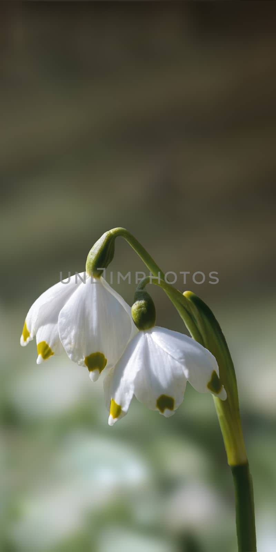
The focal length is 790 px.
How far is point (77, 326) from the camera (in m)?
0.160
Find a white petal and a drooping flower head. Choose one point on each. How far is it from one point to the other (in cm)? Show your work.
White petal: at (94, 326), depth ≈ 16.0 cm
Drooping flower head: at (159, 367), depth ≈ 15.6 cm
Difference in the image plane ≈ 1.5 cm
Depth difference = 16.0 - 15.6 = 0.4 cm
Straight-line distance = √(difference in the image plane² + depth difference²) = √(1.5² + 0.4²) = 1.6 cm
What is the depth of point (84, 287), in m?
0.165
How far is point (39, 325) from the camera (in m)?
0.167
